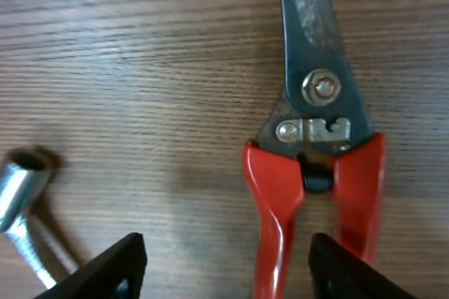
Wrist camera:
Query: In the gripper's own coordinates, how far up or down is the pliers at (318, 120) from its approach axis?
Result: 4.1 centimetres up
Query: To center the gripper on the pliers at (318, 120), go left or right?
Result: right
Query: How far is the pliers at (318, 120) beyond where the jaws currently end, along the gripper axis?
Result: about 1.6 centimetres
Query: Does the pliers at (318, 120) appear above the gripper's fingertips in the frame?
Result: yes
